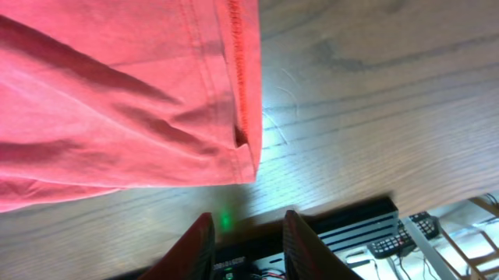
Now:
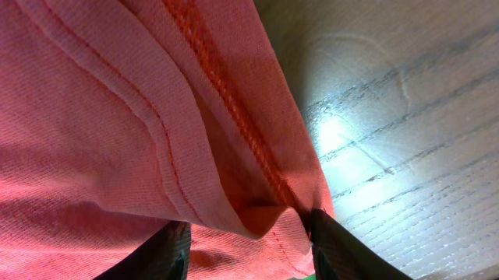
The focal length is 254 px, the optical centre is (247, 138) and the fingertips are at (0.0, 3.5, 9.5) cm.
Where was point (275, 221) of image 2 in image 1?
[241, 146]
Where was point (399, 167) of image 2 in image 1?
[290, 142]
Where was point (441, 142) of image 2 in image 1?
[306, 136]
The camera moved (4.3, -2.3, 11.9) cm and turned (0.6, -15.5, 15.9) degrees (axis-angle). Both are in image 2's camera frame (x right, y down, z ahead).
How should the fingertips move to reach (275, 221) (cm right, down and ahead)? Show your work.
Match in image 1: (241, 146)
Lens distortion: small
With the camera's turn undone = (241, 146) rotated by (-0.6, 15.5, -15.9) degrees = (313, 141)
Disparity in y = 141 - 221 = -80 px
Pixels from centre = 141 - 138 = 3 px
Depth = (focal length * move down - pixels from centre * move ahead) / disparity = (254 * (-2.3) - 3 * 11.9) / (-80) = (-584.2 - 35.7) / (-80) = -619.9 / (-80) = 7.7 cm
Right of the camera = (x - centre x) * depth / focal length = (275 - 247) * 7.7 / 254 = 0.8 cm
Down from the camera = (y - centre y) * depth / focal length = (221 - 138) * 7.7 / 254 = 2.5 cm
Offset = (right, down, depth) - fingertips = (0.8, 2.5, 7.7) - (0.0, 3.5, 9.5) = (0.8, -1.0, -1.8) cm
Would closing now pinch that exact spot? maybe
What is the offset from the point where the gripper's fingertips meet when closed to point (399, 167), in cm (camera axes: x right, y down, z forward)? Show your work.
Match in image 1: (290, 142)
Lens distortion: small
With the camera's turn undone = (290, 142) rotated by (-0.6, 15.5, -15.9) degrees = (365, 122)
Disparity in y = 122 - 167 = -45 px
Pixels from centre = 122 - 138 = -16 px
Depth = (focal length * move down - pixels from centre * move ahead) / disparity = (254 * (-2.3) - (-16) * 11.9) / (-45) = (-584.2 - (-190.4)) / (-45) = -393.8 / (-45) = 8.8 cm
Right of the camera = (x - centre x) * depth / focal length = (399 - 247) * 8.8 / 254 = 5.3 cm
Down from the camera = (y - centre y) * depth / focal length = (167 - 138) * 8.8 / 254 = 1.0 cm
Offset = (right, down, depth) - fingertips = (5.3, 1.0, 8.8) - (0.0, 3.5, 9.5) = (5.3, -2.5, -0.7) cm
Would closing now pinch that exact spot? no
